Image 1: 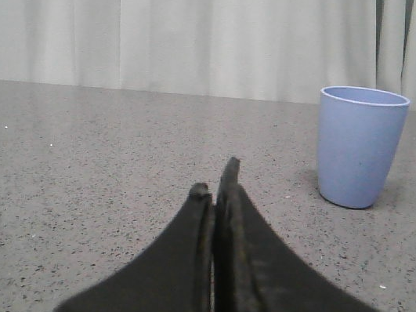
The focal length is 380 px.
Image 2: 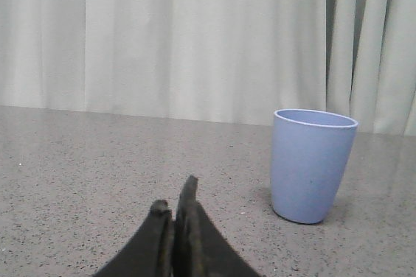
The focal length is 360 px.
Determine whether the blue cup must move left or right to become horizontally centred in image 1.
left

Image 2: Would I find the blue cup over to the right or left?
right

